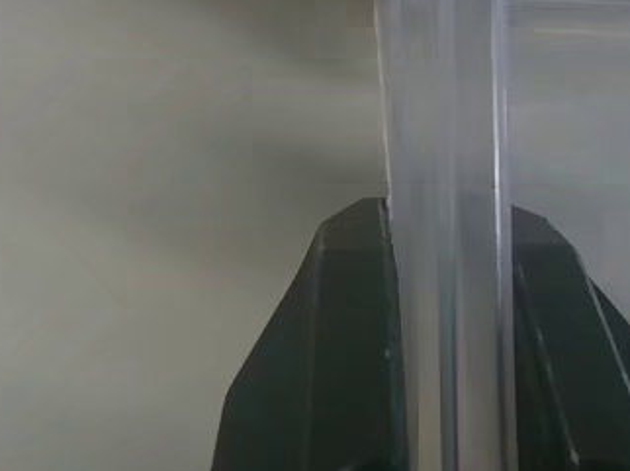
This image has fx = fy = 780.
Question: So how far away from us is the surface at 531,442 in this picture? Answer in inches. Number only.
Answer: 2.6

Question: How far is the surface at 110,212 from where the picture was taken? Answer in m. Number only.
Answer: 0.170

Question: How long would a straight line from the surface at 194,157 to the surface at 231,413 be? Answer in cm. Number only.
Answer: 11.7

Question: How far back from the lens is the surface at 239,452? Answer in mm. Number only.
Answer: 64

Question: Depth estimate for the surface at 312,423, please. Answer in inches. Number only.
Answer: 2.5

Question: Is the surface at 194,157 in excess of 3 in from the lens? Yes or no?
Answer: Yes

